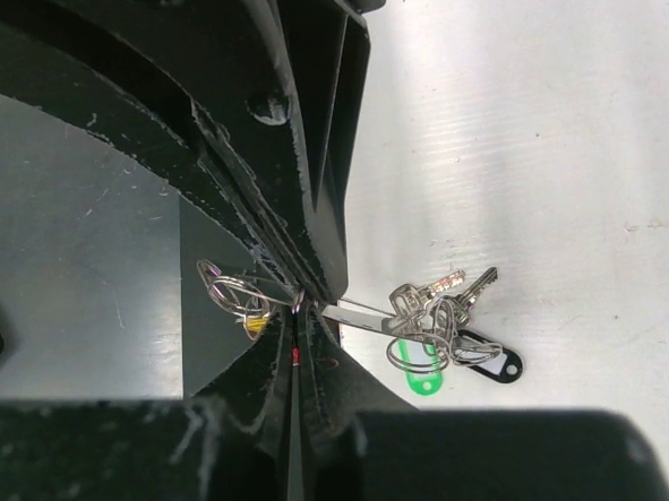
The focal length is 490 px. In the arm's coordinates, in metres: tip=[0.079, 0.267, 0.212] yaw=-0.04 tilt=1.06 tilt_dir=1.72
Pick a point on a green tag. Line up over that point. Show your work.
Green tag: pixel (425, 382)
Going straight down, the gripper lands at: (393, 323)
Gap right in the picture ~ 0.020 m
Gap up in the picture ~ -0.039 m
Picture right, in the arm's axes = (cos(yaw), sin(yaw)) = (cos(-0.04), sin(-0.04)) = (0.999, -0.040)
Picture up, in the arm's axes = (-sin(yaw), cos(yaw)) = (0.040, 0.999)
Move = gap right * picture right + gap up * picture up = 0.020 * (0.999, -0.040) + (-0.039) * (0.040, 0.999) = (0.018, -0.040) m
Goal = tip + move = (0.079, 0.267) + (0.018, -0.040) = (0.097, 0.227) m
Length of the move = sqrt(0.018**2 + (-0.040)**2) = 0.044 m
Lined up before moving (within 0.02 m)? 0.044 >= 0.02, so no
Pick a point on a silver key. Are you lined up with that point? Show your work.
Silver key: pixel (411, 297)
Going straight down, the gripper lands at: (393, 323)
Gap right in the picture ~ 0.012 m
Gap up in the picture ~ 0.017 m
Picture right, in the arm's axes = (cos(yaw), sin(yaw)) = (cos(-0.04), sin(-0.04)) = (0.999, -0.040)
Picture up, in the arm's axes = (-sin(yaw), cos(yaw)) = (0.040, 0.999)
Move = gap right * picture right + gap up * picture up = 0.012 * (0.999, -0.040) + 0.017 * (0.040, 0.999) = (0.013, 0.017) m
Goal = tip + move = (0.079, 0.267) + (0.013, 0.017) = (0.092, 0.284) m
Length of the move = sqrt(0.013**2 + 0.017**2) = 0.021 m
Lined up (within 0.02 m)? 0.021 >= 0.02, so no
